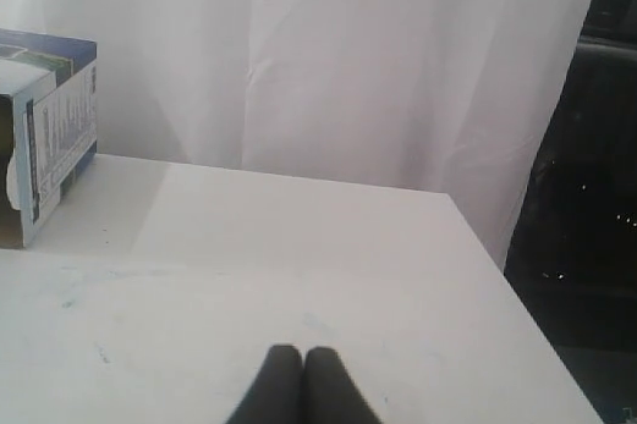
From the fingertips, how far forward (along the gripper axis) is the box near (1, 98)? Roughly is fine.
roughly 37cm
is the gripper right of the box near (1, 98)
yes
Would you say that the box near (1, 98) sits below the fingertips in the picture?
no
